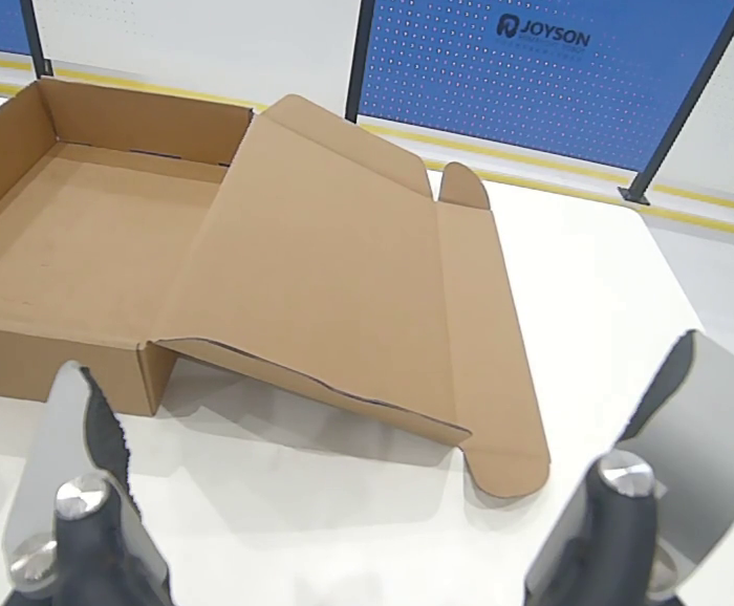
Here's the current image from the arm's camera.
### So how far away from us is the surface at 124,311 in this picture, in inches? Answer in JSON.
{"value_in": 14.5}

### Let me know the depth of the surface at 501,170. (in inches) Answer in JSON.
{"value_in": 94.6}

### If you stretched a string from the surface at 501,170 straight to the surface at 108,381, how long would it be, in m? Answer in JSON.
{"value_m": 2.353}

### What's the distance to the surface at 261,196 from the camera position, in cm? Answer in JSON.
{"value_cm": 40.4}

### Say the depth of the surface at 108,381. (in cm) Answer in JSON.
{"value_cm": 28.6}

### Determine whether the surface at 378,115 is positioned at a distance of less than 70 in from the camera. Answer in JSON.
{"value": false}

